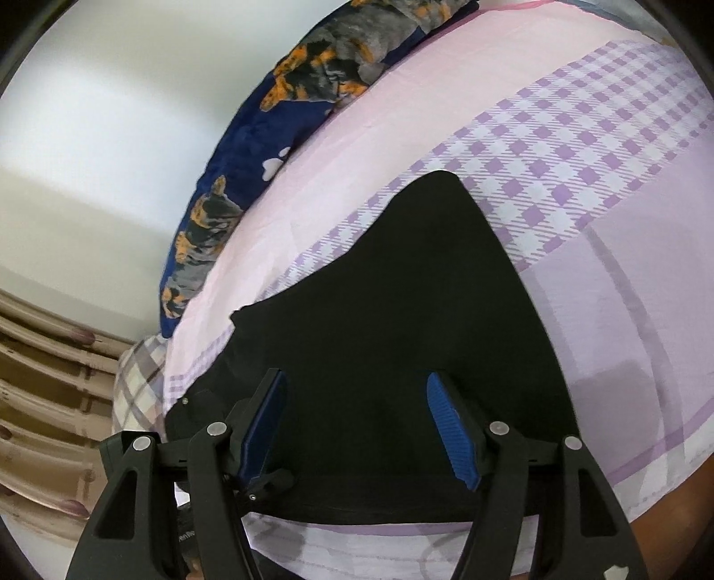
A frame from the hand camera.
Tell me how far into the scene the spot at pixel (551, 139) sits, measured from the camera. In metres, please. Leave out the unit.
0.131
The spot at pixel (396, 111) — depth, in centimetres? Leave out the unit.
26.1
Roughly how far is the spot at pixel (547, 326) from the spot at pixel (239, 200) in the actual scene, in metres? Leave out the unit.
0.491
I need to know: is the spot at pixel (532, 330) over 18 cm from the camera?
no
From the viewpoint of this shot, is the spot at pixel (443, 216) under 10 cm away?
no
